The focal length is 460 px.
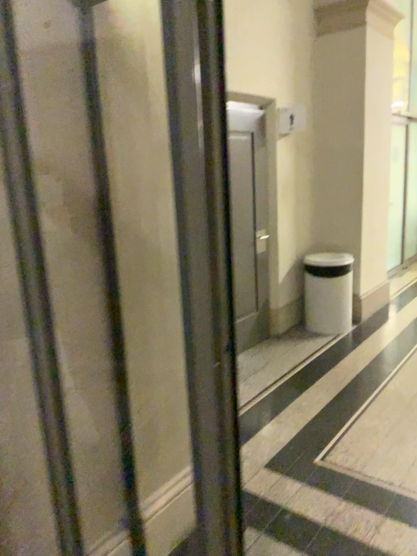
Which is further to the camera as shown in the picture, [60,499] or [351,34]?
[351,34]

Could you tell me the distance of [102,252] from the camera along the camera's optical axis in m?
1.56

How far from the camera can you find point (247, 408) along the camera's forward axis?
3.15 meters

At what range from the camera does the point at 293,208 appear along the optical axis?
452cm

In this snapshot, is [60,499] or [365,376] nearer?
[60,499]

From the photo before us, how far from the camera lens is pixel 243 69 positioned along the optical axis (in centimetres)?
358

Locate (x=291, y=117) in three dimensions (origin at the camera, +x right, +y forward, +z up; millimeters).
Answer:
(778, 4297, 1441)

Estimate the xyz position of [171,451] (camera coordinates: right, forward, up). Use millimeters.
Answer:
(-159, 2033, -793)

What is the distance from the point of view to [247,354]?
13.6 feet

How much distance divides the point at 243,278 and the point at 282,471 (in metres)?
1.91

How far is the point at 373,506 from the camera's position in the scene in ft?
7.15

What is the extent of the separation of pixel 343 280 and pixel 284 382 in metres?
1.32

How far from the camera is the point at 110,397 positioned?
1718 mm

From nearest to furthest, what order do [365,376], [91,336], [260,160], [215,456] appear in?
[215,456] < [91,336] < [365,376] < [260,160]

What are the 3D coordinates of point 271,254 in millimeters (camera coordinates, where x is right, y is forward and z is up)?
(588, 4242, 164)

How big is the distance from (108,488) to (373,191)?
4.16 m

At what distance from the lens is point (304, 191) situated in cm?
470

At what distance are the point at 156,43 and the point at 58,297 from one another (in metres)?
1.00

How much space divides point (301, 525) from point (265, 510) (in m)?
0.19

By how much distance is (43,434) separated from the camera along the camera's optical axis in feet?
3.71

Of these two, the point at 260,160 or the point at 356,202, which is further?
the point at 356,202

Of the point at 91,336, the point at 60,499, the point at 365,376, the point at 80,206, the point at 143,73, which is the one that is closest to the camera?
the point at 60,499

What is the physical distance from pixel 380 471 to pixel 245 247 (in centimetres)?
213
